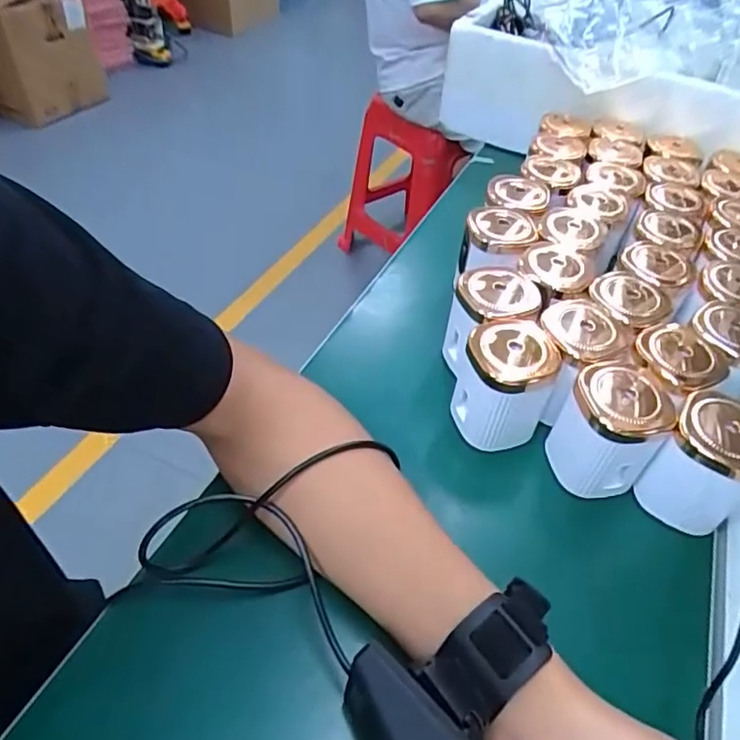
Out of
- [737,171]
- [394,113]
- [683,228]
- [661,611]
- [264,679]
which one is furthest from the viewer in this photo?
[394,113]

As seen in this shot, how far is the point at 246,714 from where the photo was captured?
0.295 meters

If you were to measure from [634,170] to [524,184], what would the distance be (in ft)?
0.429

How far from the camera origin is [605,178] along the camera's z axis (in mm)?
512

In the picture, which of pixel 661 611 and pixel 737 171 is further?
pixel 737 171

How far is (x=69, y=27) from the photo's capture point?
1.969m

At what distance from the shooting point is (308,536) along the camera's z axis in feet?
0.989

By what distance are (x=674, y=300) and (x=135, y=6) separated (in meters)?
2.634

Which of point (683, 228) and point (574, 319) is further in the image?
point (683, 228)

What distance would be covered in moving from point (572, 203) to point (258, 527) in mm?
367

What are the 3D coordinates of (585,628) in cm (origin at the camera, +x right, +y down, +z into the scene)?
(14.1, 16.9, 37.0)

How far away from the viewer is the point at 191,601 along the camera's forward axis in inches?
12.18

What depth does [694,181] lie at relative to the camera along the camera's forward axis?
1.698ft

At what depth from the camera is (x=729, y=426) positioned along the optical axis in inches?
12.50

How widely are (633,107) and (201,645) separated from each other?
635mm

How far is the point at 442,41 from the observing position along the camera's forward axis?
110.7cm

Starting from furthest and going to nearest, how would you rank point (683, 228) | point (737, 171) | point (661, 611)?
point (737, 171), point (683, 228), point (661, 611)

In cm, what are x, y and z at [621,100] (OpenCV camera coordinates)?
(26.9, -28.7, 57.7)

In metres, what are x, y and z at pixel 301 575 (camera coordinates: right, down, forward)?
(-0.037, 0.112, 0.319)

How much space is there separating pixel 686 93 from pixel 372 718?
63.6 centimetres

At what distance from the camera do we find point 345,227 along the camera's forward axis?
1723 mm

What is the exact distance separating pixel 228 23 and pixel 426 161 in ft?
5.360

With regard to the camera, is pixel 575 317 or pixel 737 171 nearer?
pixel 575 317
